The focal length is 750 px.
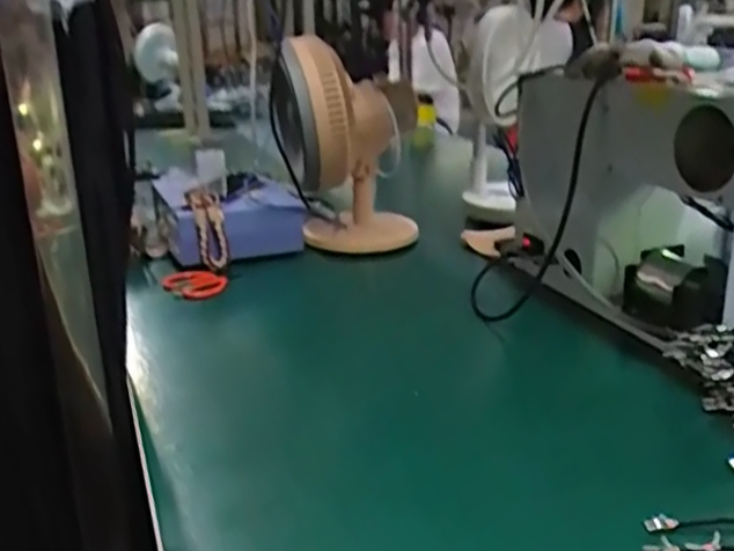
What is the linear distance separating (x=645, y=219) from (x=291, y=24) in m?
1.32

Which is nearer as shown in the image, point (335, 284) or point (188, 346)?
point (188, 346)

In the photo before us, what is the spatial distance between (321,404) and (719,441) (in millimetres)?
576

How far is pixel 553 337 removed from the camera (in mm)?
961

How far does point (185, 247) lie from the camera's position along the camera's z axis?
109.4 cm

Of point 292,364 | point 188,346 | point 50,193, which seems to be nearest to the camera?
point 188,346

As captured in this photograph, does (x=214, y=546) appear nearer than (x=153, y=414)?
Yes

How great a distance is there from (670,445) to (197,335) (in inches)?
23.12

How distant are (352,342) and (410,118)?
0.39m

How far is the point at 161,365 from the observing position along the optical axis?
31.96 inches

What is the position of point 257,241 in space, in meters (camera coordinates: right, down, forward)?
(-0.165, -0.052, 1.136)

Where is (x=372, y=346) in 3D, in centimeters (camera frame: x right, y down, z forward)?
(0.8, 10.8, 114.5)

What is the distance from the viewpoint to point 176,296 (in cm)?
99.2

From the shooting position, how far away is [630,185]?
0.88 meters

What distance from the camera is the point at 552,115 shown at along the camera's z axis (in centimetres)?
93.8

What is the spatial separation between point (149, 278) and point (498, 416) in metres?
0.55

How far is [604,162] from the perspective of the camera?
88.6 cm

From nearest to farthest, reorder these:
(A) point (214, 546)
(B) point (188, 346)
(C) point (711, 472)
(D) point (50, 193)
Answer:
1. (A) point (214, 546)
2. (C) point (711, 472)
3. (B) point (188, 346)
4. (D) point (50, 193)

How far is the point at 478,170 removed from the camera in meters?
1.40

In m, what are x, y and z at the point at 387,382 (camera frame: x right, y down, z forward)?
(0.030, 0.159, 1.120)

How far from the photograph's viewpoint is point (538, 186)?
39.35 inches

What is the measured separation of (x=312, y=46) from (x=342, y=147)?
0.15m
